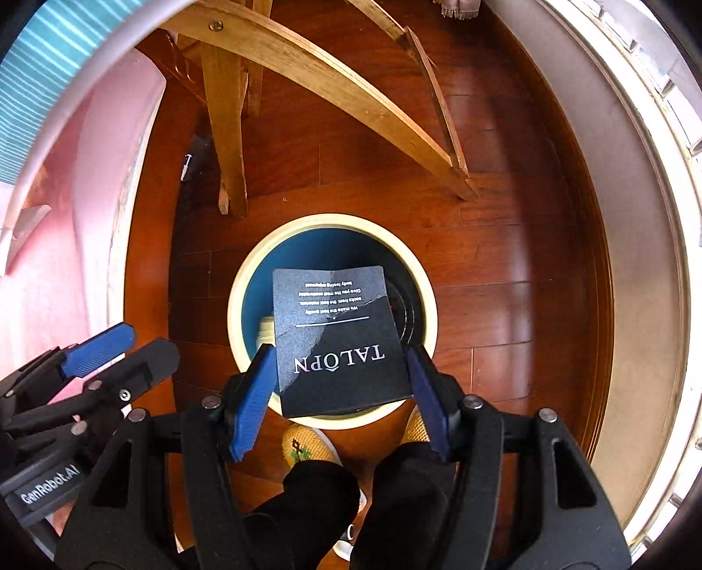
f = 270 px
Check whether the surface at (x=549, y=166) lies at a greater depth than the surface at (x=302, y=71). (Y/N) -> Y
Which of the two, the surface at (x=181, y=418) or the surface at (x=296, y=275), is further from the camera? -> The surface at (x=296, y=275)
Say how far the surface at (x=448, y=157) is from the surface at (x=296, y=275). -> 34.6cm
